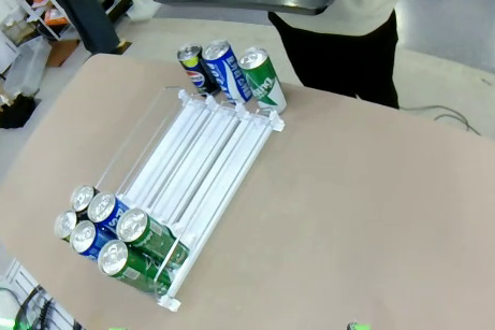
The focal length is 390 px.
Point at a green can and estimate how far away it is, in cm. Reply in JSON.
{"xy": [121, 263], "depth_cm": 51.2}
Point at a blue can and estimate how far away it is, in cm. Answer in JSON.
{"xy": [88, 239], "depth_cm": 55.1}
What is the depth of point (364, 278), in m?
0.54
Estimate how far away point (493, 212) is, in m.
0.51
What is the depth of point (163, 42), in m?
2.50
